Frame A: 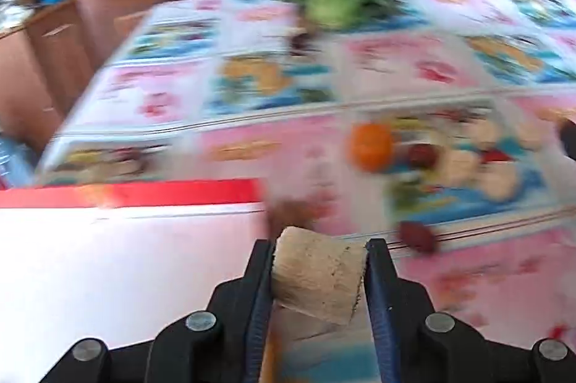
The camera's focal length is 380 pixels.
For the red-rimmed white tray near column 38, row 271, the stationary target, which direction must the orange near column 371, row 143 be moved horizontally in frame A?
Left
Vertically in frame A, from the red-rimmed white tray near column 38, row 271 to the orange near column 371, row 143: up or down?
Up
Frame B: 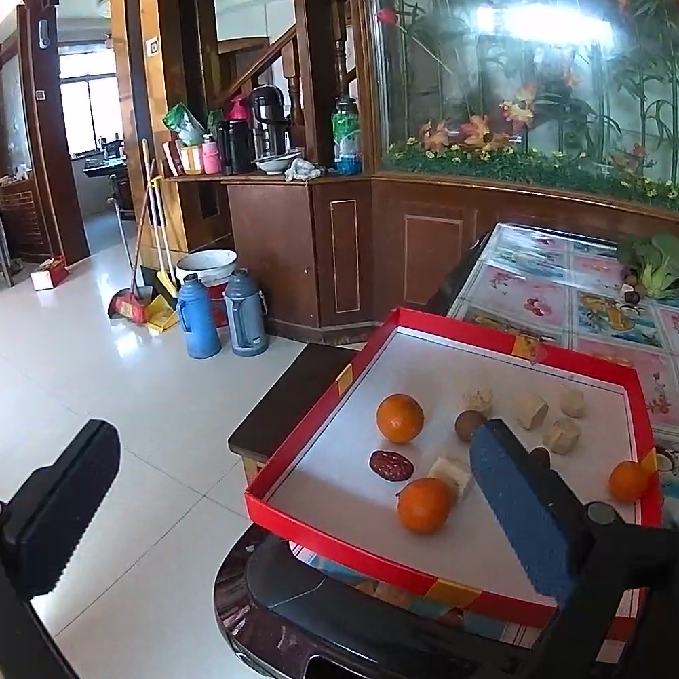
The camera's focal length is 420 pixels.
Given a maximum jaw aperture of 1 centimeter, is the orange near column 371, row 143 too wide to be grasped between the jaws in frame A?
Yes
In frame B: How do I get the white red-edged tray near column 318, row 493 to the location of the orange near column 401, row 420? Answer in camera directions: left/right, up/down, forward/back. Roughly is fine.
Right: 6 centimeters; up: 4 centimeters; forward: 2 centimeters
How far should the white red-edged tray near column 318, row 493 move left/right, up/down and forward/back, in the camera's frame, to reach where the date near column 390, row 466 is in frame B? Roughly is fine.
Right: 4 centimeters; up: 2 centimeters; back: 0 centimeters
